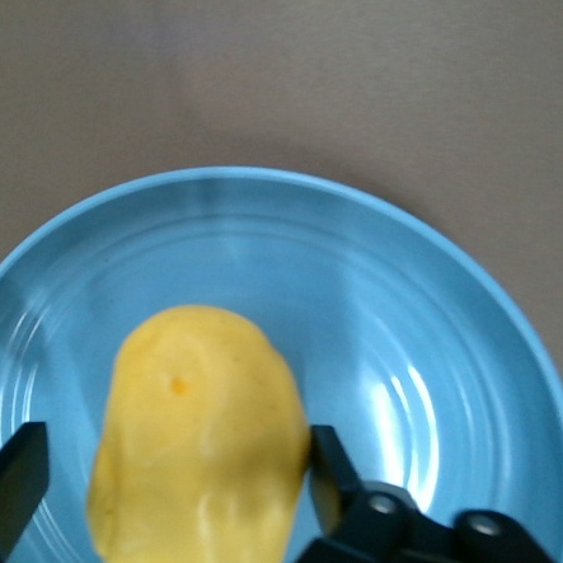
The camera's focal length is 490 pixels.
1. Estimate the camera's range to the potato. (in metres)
Roughly 0.122 m from the viewpoint.
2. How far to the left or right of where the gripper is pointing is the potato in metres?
Close to 0.005 m right.
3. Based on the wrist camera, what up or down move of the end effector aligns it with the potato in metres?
Shift 0.020 m up to line up.
